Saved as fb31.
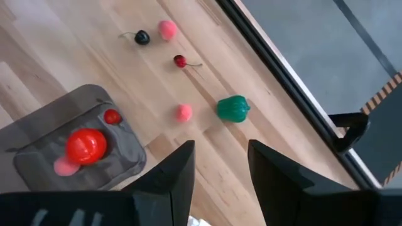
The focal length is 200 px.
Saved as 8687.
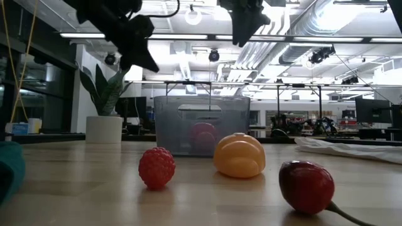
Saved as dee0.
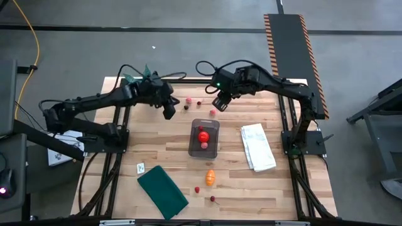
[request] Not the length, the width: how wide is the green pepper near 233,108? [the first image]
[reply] About 5.9 cm
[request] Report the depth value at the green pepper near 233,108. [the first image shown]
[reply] About 34.6 cm
